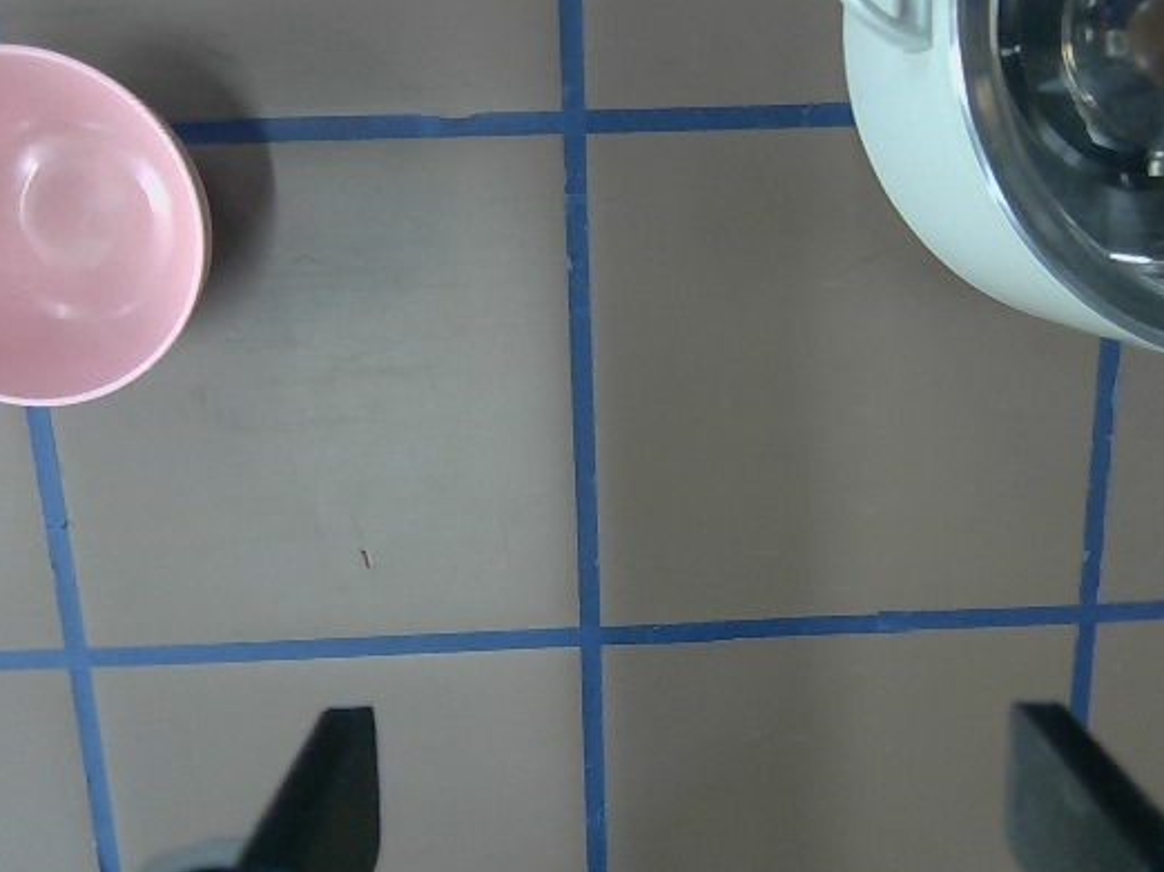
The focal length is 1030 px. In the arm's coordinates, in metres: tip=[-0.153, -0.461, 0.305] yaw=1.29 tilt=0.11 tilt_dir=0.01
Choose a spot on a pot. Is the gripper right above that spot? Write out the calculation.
Pot: at (1024, 197)
Going straight down, the gripper lands at: (613, 346)
Error right in the image ≈ 0.124 m
Error up in the image ≈ 0.072 m
Image right, in the arm's axes = (cos(yaw), sin(yaw)) = (cos(1.29), sin(1.29)) = (0.277, 0.961)
Image up, in the arm's axes = (-sin(yaw), cos(yaw)) = (-0.961, 0.277)
Move = error right × image right + error up × image up = 0.124 × (0.277, 0.961) + 0.072 × (-0.961, 0.277) = (-0.035, 0.139) m
Goal = tip + move = (-0.153, -0.461) + (-0.035, 0.139) = (-0.188, -0.322) m
Length of the move = √((-0.035)² + 0.139²) = 0.143 m
Lined up (within 0.02 m)? 0.143 ≥ 0.02, so no
